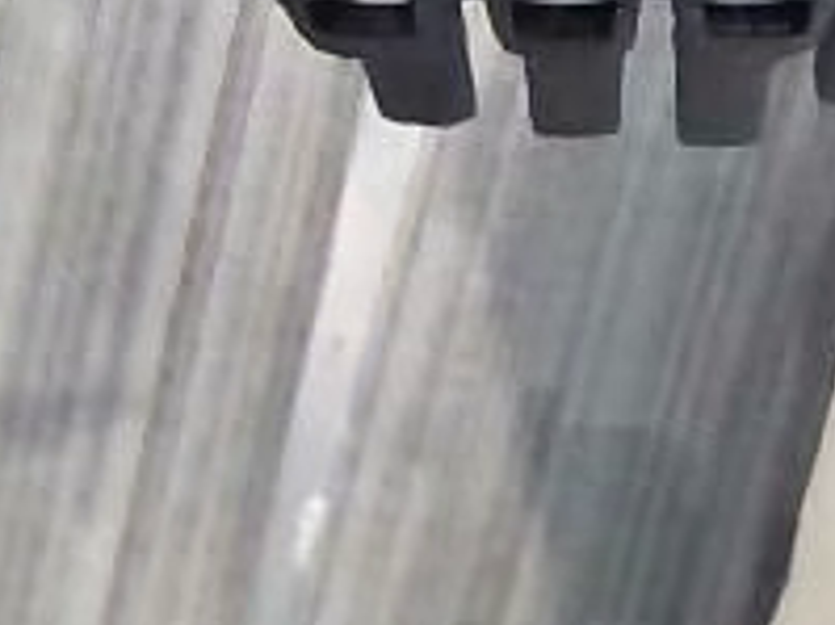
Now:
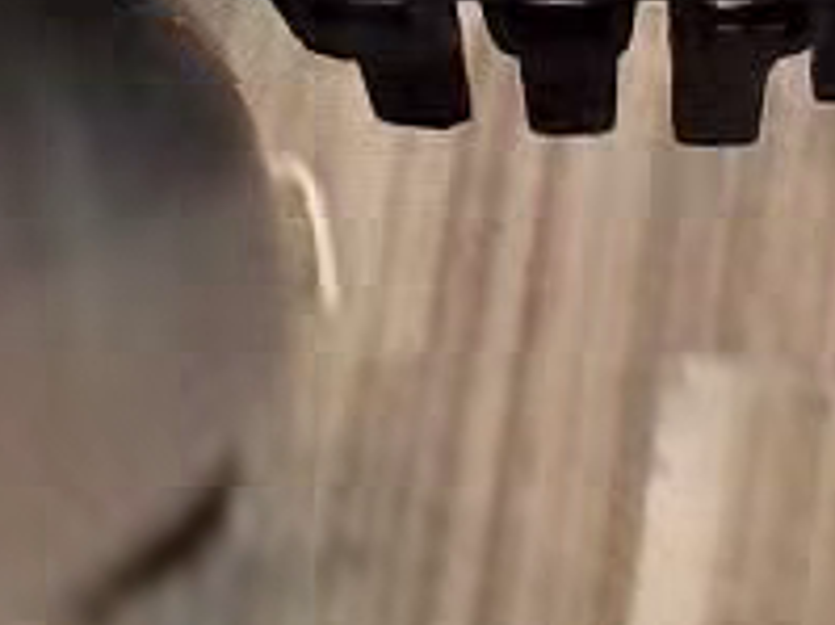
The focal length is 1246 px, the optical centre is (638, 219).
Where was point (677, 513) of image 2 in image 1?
hidden
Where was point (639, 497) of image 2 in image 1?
hidden
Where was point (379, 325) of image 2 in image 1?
out of view
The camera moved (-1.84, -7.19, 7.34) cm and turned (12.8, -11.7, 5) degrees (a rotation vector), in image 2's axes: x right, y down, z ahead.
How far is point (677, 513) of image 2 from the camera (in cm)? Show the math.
In image 1: hidden, so can't triangulate
Depth: about 58.5 cm
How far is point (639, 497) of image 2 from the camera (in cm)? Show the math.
In image 1: hidden, so can't triangulate
Depth: about 58.3 cm
